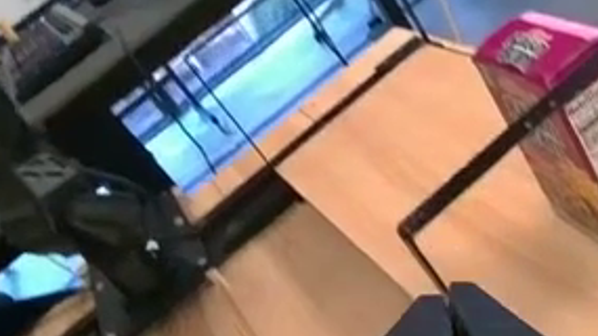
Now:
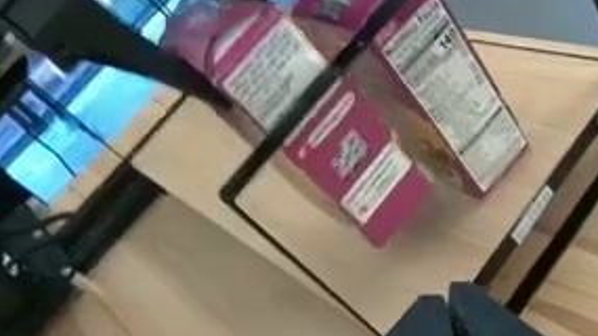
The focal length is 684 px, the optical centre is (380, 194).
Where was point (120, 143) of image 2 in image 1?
[266, 148]
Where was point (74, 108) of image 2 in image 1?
[209, 101]
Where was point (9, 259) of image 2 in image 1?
[153, 245]
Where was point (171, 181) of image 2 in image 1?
[312, 193]
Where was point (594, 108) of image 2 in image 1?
out of view
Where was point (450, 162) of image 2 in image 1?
out of view
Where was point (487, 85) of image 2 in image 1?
out of view
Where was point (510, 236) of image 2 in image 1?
out of view
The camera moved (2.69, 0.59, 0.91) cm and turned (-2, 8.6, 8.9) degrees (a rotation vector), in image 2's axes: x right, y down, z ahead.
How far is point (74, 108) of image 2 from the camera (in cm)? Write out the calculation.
Match in image 1: (209, 101)
Lens distortion: small
Corrected for the turn = (209, 101) rotated by (2, -8.6, -8.9) degrees = (79, 109)
Disparity in x = 79 - 74 = 5 px, too small to triangulate
Estimated depth ~ 311.3 cm
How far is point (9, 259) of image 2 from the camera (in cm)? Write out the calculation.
Match in image 1: (153, 245)
Lens distortion: small
Corrected for the turn = (153, 245) rotated by (2, -8.6, -8.9) degrees = (43, 268)
Disparity in x = 43 - 9 = 34 px
Pixels from centre = 43 - 380 = -337 px
Depth = (focal length * move right - pixels from centre * move ahead) / disparity = (684 * 2.69 - (-337) * 0.91) / 34 = (1839.96 - (-306.67)) / 34 = 2146.63 / 34 = 63.1 cm
